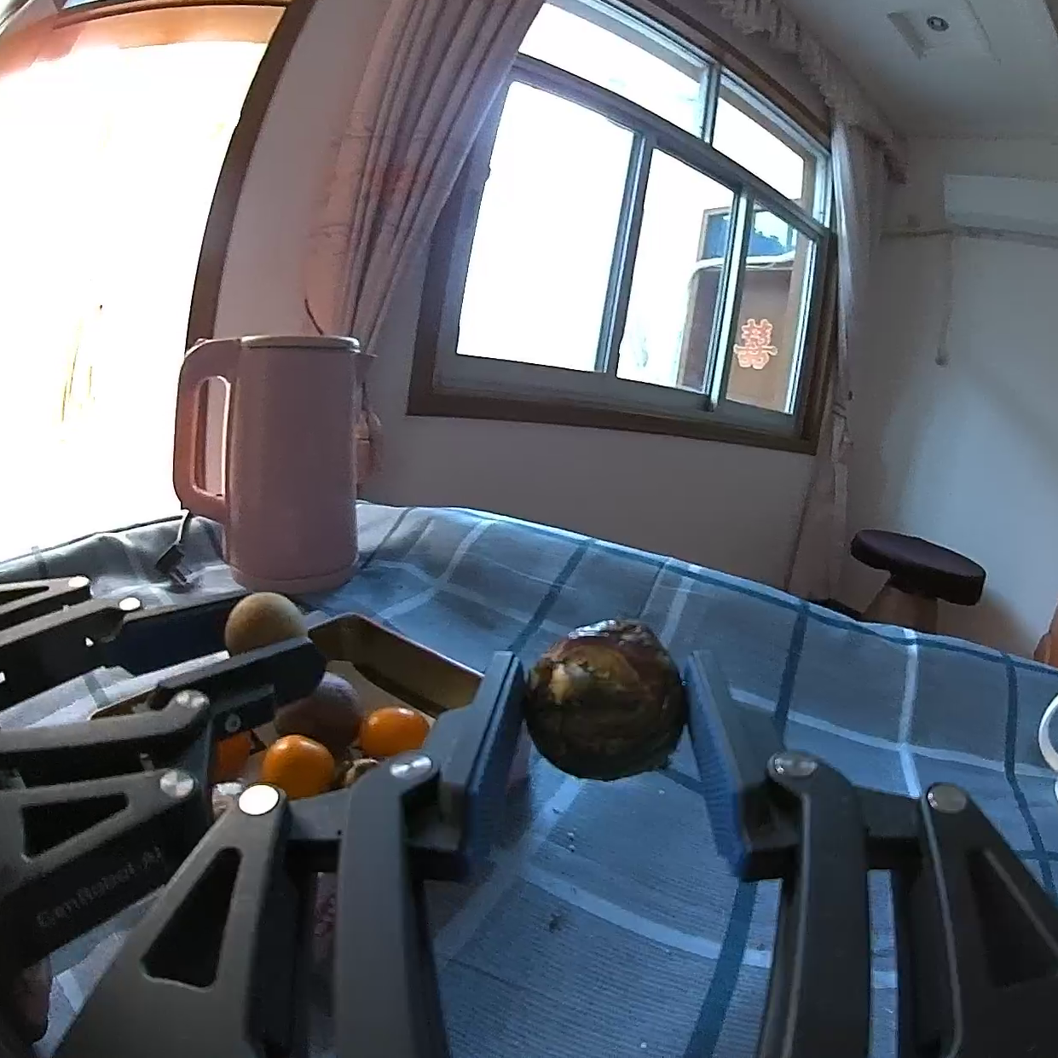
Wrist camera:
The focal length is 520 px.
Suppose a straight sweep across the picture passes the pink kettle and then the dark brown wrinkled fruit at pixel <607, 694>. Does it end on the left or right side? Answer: Right.
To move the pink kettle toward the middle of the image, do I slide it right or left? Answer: Right.
